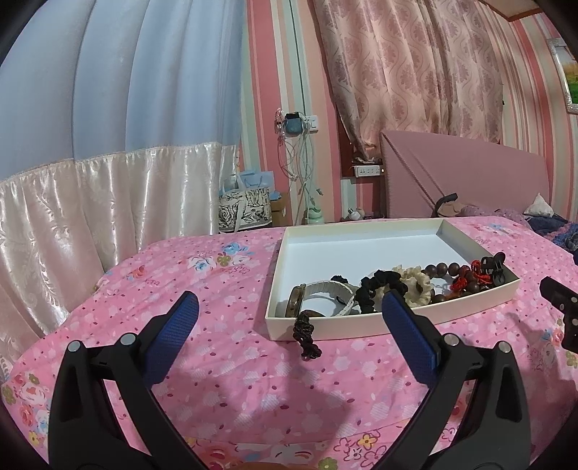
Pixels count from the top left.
In this image, which is closer: pixel (402, 332) or pixel (301, 166)? Reply in plain English. Answer: Looks like pixel (402, 332).
Distance, pixel (392, 363) to pixel (457, 133)? (in centimetres) Reply in plain English. Answer: They're about 151.9 centimeters apart.
Where along the depth axis is pixel (392, 363), counting from the camera? (in centimetres) Reply in plain English. Answer: Around 15.7 centimeters.
how far away is pixel (469, 264) from pixel (439, 169)
(in centimetres) Reply in plain English. Answer: Around 102.9 centimeters.
Could you tell me how far apart pixel (402, 332) and pixel (301, 166) really are? (in centimetres) Reply in plain English. Answer: 117.1 centimeters
Estimate the camera's range to pixel (469, 264). (in centimetres) Reply in plain English. Answer: It's about 27.1 centimeters away.
